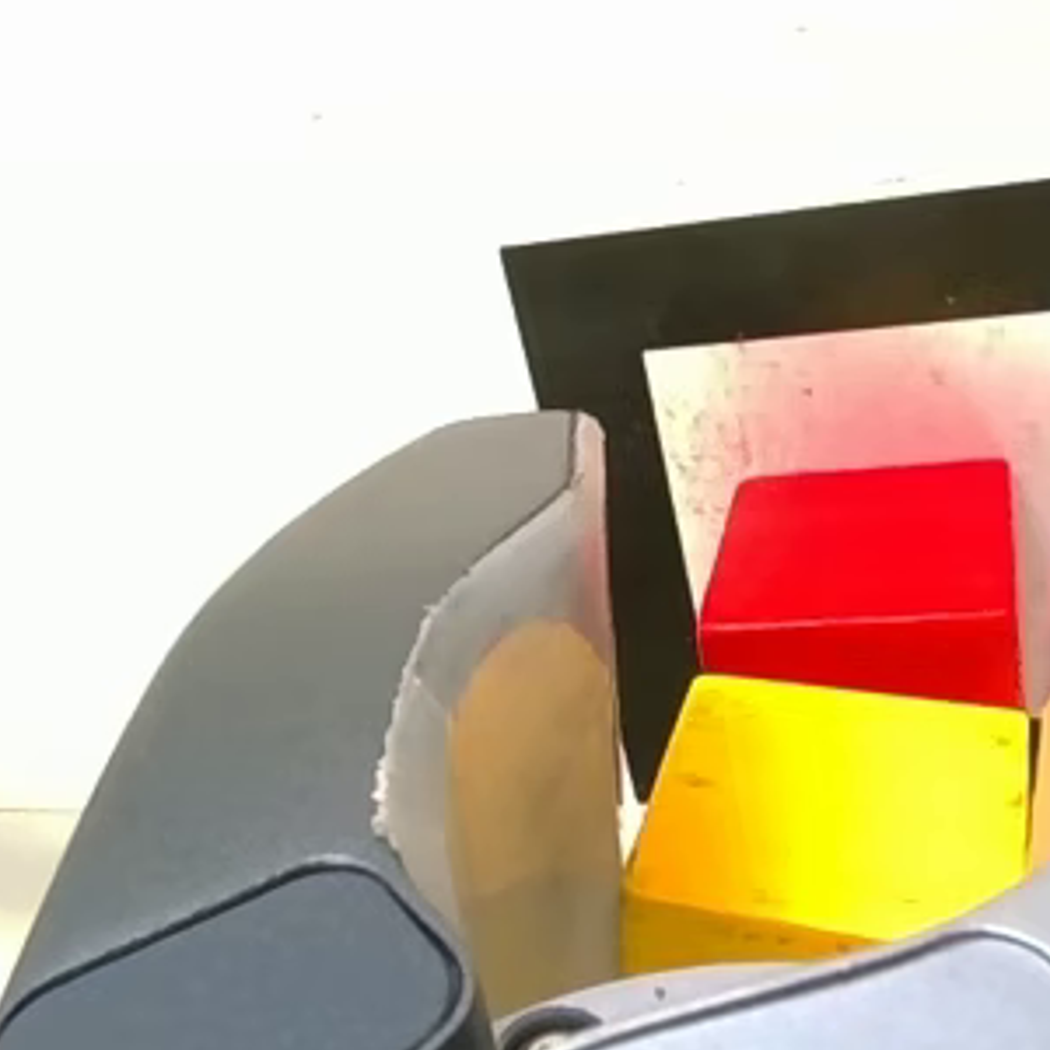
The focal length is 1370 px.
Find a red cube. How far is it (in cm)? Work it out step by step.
Location: (866, 582)
Endpoints: (708, 582), (1016, 582)
Size in pixels = 1016 - 708 = 308 px
Actual size: about 4.0 cm
Distance = focal length * actual size / size in pixels = 1370 * 4.0 / 308 = 17.8 cm
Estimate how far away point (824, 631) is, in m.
0.17
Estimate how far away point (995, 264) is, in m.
0.18
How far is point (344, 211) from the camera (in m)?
0.20
